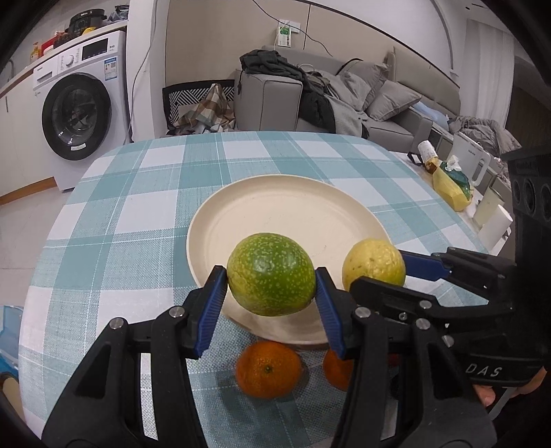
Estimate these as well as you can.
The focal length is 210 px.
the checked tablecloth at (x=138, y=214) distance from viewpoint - 8.7 inches
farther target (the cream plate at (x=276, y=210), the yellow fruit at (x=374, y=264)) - The cream plate
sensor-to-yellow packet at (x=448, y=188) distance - 18.7 inches
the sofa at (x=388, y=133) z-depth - 43.8 inches
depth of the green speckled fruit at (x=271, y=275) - 3.8 inches
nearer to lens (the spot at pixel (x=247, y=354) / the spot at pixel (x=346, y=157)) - The spot at pixel (x=247, y=354)
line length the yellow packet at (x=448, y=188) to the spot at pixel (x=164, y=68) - 66.5 inches
